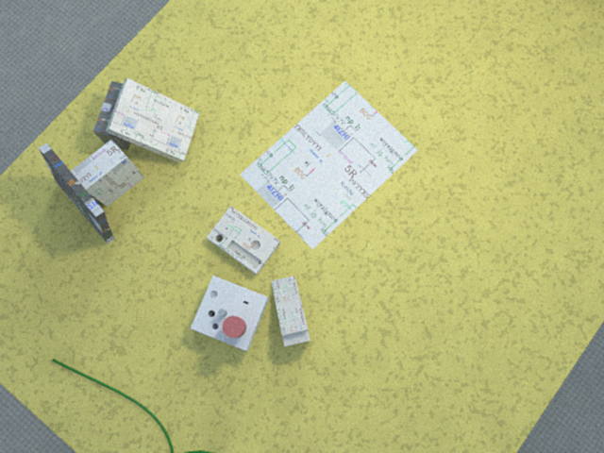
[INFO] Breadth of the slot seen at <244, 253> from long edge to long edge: 0.017 metres
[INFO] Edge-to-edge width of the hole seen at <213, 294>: 0.014 metres
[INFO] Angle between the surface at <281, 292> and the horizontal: 33°
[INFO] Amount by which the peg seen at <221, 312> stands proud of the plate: 0.031 metres
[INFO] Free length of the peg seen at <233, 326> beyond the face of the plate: 0.054 metres
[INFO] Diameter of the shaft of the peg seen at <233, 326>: 0.037 metres
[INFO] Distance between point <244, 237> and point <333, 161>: 0.238 metres
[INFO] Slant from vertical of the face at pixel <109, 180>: 0°
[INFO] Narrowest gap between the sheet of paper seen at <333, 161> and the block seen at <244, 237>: 0.037 metres
